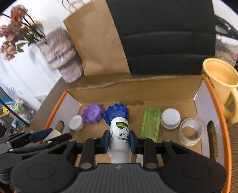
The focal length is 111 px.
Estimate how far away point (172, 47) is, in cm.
22.4
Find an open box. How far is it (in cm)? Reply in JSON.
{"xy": [148, 86], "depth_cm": 21.2}
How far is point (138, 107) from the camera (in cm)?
25.1
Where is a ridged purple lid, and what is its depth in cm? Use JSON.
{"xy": [93, 113], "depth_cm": 25.8}
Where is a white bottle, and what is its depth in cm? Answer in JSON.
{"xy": [119, 133], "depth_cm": 13.2}
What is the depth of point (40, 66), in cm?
57.5
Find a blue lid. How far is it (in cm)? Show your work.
Position in the image: (116, 112)
Edge pixels: (103, 118), (127, 109)
Size in the image = sqrt((127 - 103)^2 + (118 - 109)^2) = 26 px
Actual size: about 5.7 cm
Distance = focal length * actual size / size in the image = 111 * 5.7 / 26 = 24.3 cm
